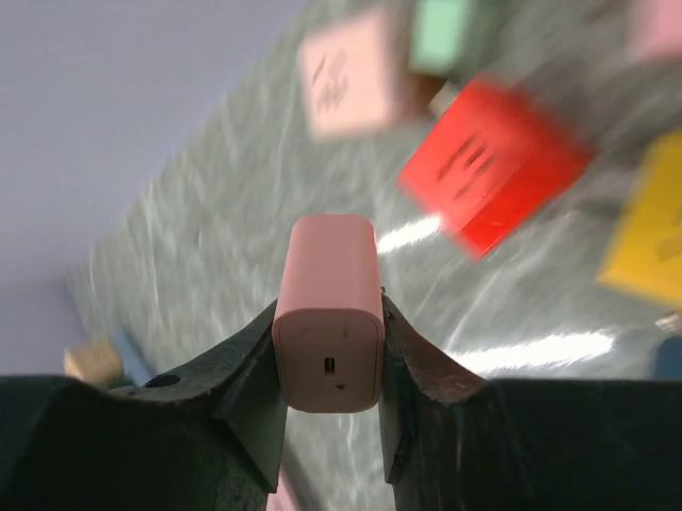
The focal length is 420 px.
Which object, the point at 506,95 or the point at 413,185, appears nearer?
the point at 506,95

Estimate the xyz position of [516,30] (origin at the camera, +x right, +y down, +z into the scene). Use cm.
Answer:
(8.7, -11.6, 21.5)

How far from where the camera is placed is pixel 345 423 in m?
0.38

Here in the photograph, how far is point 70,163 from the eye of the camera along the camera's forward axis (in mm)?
381

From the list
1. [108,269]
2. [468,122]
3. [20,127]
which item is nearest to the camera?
[468,122]

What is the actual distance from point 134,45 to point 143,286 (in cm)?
38.5

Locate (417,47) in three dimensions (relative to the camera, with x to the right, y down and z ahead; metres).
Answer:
(0.034, -0.104, 0.210)

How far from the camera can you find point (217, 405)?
6.9 centimetres

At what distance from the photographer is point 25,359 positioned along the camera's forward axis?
0.76m

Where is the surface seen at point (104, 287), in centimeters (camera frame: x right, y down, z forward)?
(-39.3, 5.6, 66.9)

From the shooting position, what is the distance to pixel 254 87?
343mm

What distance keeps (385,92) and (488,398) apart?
0.19 m

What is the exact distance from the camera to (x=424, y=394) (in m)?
0.06

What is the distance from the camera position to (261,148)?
35.6cm

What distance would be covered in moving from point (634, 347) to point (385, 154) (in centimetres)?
18.4

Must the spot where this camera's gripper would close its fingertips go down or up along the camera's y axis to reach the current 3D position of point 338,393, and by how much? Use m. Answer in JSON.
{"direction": "down", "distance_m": 0.022}

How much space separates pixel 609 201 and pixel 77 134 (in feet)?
1.26

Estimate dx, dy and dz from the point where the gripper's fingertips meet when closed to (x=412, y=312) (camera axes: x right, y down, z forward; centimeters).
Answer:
(5.2, 2.4, 15.4)

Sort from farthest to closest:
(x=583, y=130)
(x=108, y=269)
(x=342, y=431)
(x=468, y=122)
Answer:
(x=108, y=269), (x=342, y=431), (x=583, y=130), (x=468, y=122)

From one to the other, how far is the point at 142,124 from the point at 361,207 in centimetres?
21.5

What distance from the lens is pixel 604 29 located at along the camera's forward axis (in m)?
0.19

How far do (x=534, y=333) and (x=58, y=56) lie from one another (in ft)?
1.09

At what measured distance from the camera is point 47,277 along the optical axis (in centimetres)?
75.7

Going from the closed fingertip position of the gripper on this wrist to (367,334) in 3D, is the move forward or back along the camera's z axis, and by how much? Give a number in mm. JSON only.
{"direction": "back", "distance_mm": 42}

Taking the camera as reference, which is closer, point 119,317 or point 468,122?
point 468,122

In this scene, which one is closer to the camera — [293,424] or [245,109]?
[245,109]

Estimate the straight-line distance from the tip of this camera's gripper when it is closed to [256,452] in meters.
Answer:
0.06
